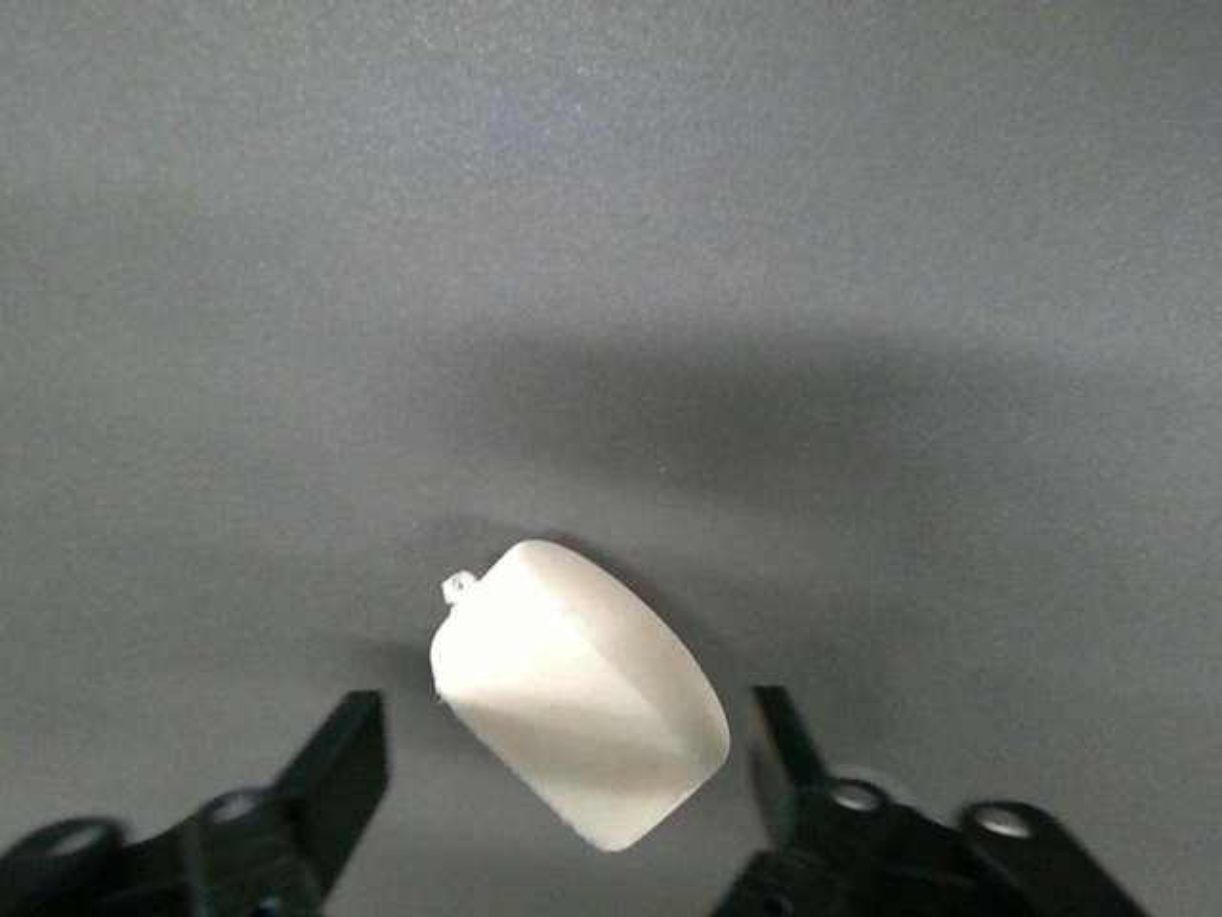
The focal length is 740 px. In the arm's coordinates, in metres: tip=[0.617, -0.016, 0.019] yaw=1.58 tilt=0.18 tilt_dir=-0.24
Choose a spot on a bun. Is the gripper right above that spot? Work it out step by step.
Bun: at (573, 717)
Where the gripper would land: (570, 746)
Error right in the picture ≈ 0.002 m
Error up in the picture ≈ 0.018 m
Picture right, in the arm's axes = (cos(yaw), sin(yaw)) = (cos(1.58), sin(1.58)) = (-0.009, 1.000)
Picture up, in the arm's axes = (-sin(yaw), cos(yaw)) = (-1.000, -0.009)
Move = error right * picture right + error up * picture up = 0.002 * (-0.009, 1.000) + 0.018 * (-1.000, -0.009) = (-0.018, 0.002) m
Target = tip + move = (0.617, -0.016) + (-0.018, 0.002) = (0.599, -0.014) m
Length of the move = sqrt((-0.018)^2 + 0.002^2) = 0.018 m
Lined up (within 0.02 m)? 0.018 < 0.02, so yes
